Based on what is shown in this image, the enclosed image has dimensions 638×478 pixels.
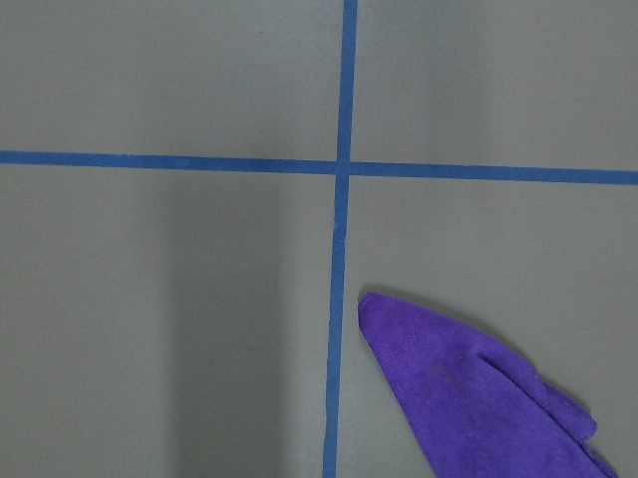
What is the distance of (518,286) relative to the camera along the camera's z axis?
1.114ft

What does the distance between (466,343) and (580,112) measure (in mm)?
185

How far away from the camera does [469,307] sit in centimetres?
34.3

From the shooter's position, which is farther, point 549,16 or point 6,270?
point 6,270

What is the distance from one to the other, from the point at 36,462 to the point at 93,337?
0.369 feet

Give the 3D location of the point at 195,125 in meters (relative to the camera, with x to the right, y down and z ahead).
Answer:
(-0.093, -0.083, 0.343)

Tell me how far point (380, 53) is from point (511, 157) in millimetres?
122

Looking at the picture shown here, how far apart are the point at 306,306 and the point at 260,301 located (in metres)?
0.035

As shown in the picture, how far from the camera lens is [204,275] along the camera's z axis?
34.8 centimetres

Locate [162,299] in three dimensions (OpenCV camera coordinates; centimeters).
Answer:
(-12.0, 4.7, 35.1)

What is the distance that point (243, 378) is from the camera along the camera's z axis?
351 millimetres

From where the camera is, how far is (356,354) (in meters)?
0.348

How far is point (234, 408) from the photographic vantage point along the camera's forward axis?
352mm

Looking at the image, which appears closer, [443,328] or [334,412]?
[443,328]

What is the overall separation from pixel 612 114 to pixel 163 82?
1.073 ft

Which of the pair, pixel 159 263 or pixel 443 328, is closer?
pixel 443 328

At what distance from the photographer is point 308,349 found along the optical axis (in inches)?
13.71

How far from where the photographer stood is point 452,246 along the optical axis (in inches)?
13.38

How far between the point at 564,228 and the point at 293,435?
0.832ft

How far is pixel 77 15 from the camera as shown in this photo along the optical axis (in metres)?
0.344

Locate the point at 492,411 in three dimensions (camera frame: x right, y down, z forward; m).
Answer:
(0.125, 0.127, 0.334)
